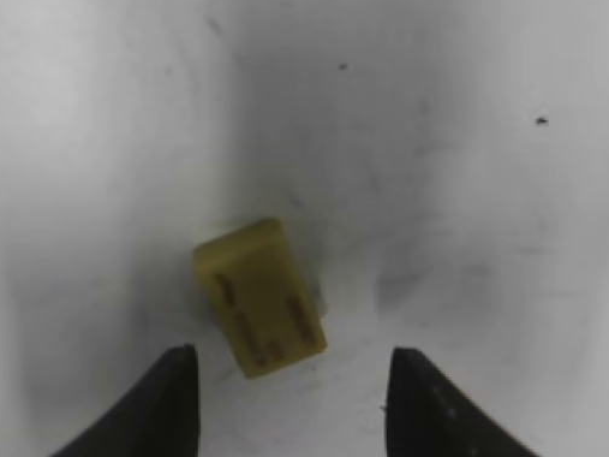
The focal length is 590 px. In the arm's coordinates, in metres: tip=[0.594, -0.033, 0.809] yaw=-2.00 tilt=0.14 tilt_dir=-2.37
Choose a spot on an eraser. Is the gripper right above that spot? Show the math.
Eraser: at (260, 296)
Spot straight below the gripper: (278, 335)
Error right in the image ~ -0.004 m
Error up in the image ~ 0.010 m
Image right, in the arm's axes = (cos(yaw), sin(yaw)) = (cos(-2.00), sin(-2.00)) = (-0.416, -0.909)
Image up, in the arm's axes = (-sin(yaw), cos(yaw)) = (0.909, -0.416)
Move = error right * image right + error up * image up = -0.004 * (-0.416, -0.909) + 0.010 * (0.909, -0.416) = (0.011, -0.001) m
Goal = tip + move = (0.594, -0.033) + (0.011, -0.001) = (0.605, -0.034) m
Length of the move = sqrt(0.011**2 + (-0.001)**2) = 0.011 m
Lined up (within 0.02 m)? 0.011 < 0.02, so yes
